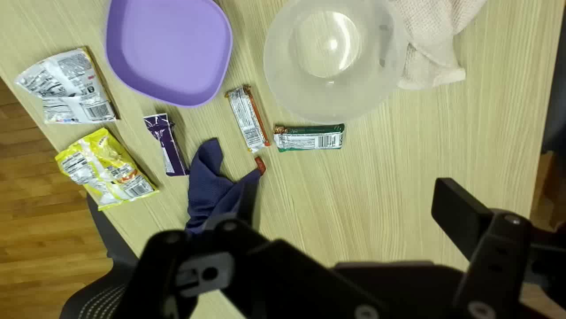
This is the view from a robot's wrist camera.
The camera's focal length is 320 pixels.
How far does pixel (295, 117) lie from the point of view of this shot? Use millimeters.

approximately 594 mm

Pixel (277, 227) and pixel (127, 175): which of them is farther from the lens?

pixel (277, 227)

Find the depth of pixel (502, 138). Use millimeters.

approximately 622 mm

